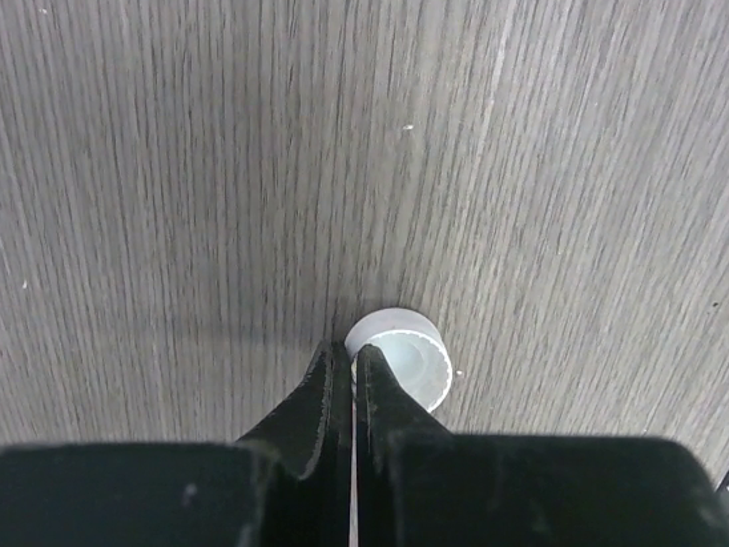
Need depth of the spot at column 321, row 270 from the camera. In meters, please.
0.143 m or so.
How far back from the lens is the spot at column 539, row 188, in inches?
About 5.3 in from the camera.
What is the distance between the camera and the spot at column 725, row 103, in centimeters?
Depth: 12.8 cm.
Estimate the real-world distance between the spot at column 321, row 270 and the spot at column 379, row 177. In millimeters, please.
Close to 30 mm.
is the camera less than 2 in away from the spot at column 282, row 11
no
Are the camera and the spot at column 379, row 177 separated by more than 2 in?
yes
